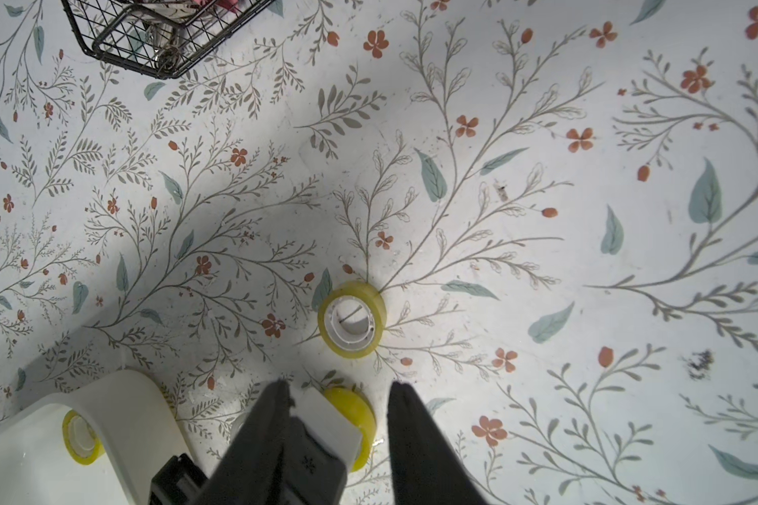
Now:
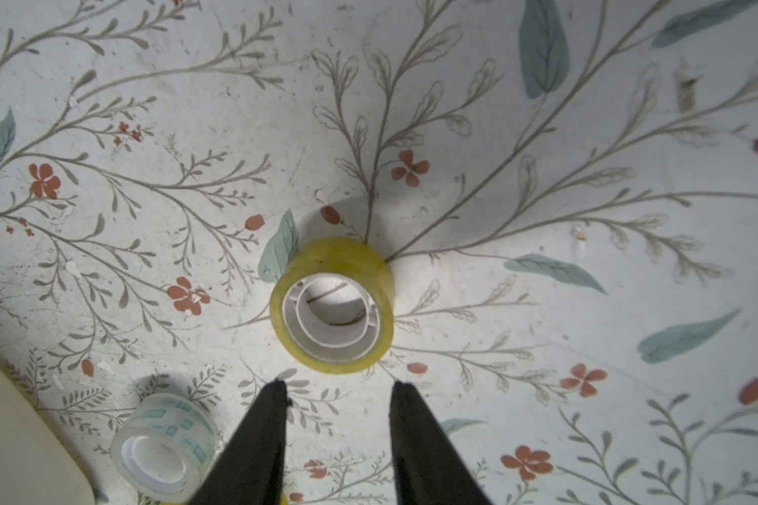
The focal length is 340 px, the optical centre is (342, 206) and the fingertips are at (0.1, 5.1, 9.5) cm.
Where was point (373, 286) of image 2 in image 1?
[370, 302]
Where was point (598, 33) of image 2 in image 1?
[455, 171]
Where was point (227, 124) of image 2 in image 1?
[295, 227]
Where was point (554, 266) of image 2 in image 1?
[467, 286]
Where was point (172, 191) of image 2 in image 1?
[268, 264]
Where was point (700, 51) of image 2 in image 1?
[501, 174]
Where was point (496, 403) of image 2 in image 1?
[458, 383]
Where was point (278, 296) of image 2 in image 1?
[322, 315]
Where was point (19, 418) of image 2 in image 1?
[165, 426]
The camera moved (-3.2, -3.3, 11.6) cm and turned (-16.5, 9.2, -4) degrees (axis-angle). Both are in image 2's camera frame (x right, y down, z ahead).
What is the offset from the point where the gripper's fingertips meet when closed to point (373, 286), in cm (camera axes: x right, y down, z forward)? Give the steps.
Same point in image 1: (370, 302)
Lens distortion: small
Corrected for the turn = (370, 302) rotated by (16.5, -9.2, 4) degrees = (312, 201)
Parallax in y = 201 − 286 = -85 px
Pixels from centre = 201 − 206 = -5 px
Depth = (focal length × move down − pixels from centre × move ahead) ÷ parallax = (340 × (-3.3) − (-5) × 11.6) ÷ (-85) = (-1122 − (-58)) ÷ (-85) = -1064 ÷ (-85) = 12.5 cm
Right of the camera ≈ 1.2 cm
Down from the camera ≈ 2.7 cm
Offset = (right, down, depth) − fingertips = (1.2, 2.7, 12.5) − (0.1, 5.1, 9.5) = (1.1, -2.4, 3.0) cm
Between the fingers? no
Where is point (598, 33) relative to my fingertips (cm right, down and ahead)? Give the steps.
Same point in image 1: (455, 171)
Lens distortion: small
Corrected for the turn = (455, 171) rotated by (16.5, -9.2, 4) degrees = (408, 76)
Parallax in x = 408 − 598 = -190 px
Pixels from centre = 408 − 342 = 66 px
Depth = (focal length × move right − pixels from centre × move ahead) ÷ parallax = (340 × (-3.2) − 66 × 11.6) ÷ (-190) = (-1088 − 765.6) ÷ (-190) = -1853.6 ÷ (-190) = 9.8 cm
Right of the camera ≈ 7.4 cm
Down from the camera ≈ -4.6 cm
Offset = (right, down, depth) − fingertips = (7.4, -4.6, 9.8) − (0.1, 5.1, 9.5) = (7.3, -9.7, 0.3) cm
Between the fingers? no
